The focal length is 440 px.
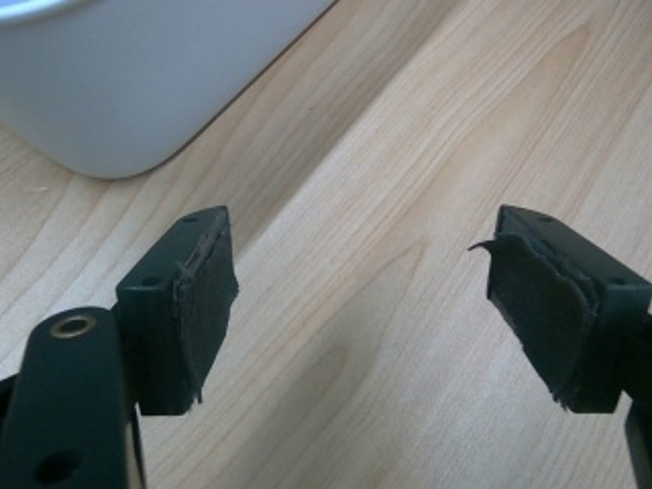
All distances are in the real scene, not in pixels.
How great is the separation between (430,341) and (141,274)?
105 millimetres

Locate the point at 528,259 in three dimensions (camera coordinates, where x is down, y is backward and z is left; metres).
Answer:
(0.003, -0.085, -0.039)

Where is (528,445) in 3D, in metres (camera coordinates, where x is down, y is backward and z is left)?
(0.064, -0.140, -0.065)

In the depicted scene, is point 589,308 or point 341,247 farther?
point 341,247

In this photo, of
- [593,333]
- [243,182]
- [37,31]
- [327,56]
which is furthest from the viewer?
[327,56]

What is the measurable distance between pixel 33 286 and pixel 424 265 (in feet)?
0.445

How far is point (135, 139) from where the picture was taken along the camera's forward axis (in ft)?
0.468

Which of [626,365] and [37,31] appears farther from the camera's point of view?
[37,31]

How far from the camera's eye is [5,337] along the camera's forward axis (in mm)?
143

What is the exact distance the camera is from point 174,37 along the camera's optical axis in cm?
12.3

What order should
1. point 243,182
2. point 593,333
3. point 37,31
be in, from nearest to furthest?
1. point 593,333
2. point 37,31
3. point 243,182

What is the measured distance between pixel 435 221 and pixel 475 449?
7.9 cm

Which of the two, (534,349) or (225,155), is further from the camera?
(225,155)

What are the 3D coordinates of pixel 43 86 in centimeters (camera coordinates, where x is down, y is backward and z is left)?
(-3.9, -10.9, 7.0)

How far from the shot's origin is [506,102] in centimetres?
18.8

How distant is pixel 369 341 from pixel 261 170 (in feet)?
0.249

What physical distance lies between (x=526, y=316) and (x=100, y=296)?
0.132 m

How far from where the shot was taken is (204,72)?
0.147m

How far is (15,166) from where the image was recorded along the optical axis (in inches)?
6.51

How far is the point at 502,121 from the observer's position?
185 mm

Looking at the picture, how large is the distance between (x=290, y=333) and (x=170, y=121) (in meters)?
0.082

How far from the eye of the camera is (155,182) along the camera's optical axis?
6.52 inches

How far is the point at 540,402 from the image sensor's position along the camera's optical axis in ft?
0.475
